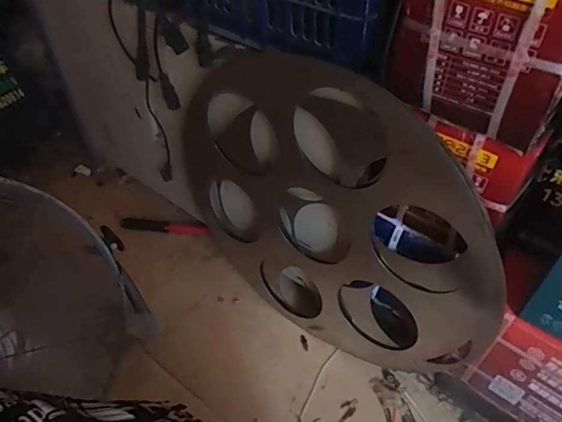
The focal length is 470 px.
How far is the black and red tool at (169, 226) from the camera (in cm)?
118.6
